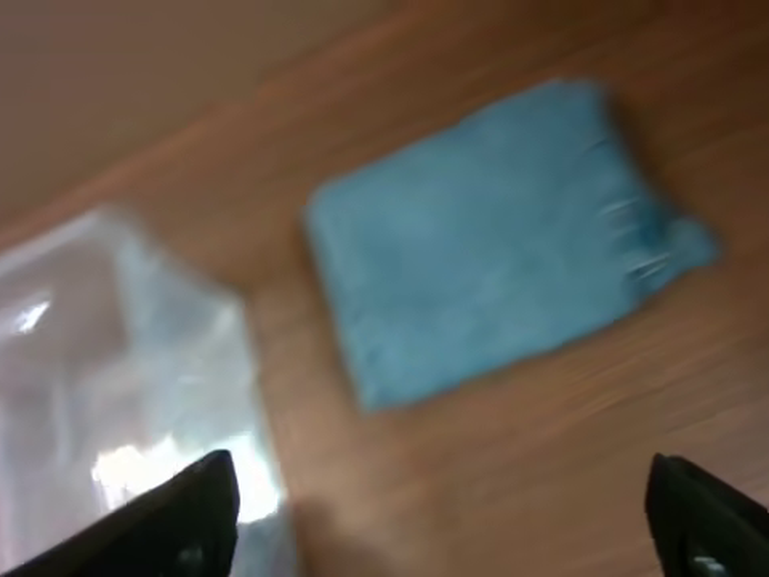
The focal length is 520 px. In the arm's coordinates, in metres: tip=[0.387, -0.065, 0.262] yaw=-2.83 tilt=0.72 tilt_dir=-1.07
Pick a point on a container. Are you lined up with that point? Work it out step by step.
Container: pixel (101, 367)
Going straight down, the gripper lands at: (520, 444)
Error right in the picture ≈ -0.338 m
Error up in the picture ≈ 0.053 m
Picture right, in the arm's axes = (cos(yaw), sin(yaw)) = (cos(-2.83), sin(-2.83)) = (-0.952, -0.307)
Picture up, in the arm's axes = (-sin(yaw), cos(yaw)) = (0.307, -0.952)
Move = error right × picture right + error up × picture up = -0.338 × (-0.952, -0.307) + 0.053 × (0.307, -0.952) = (0.338, 0.053) m
Target = tip + move = (0.387, -0.065) + (0.338, 0.053) = (0.725, -0.012) m
Length of the move = √(0.338² + 0.053²) = 0.342 m
Lined up (within 0.02 m)? 0.342 ≥ 0.02, so no
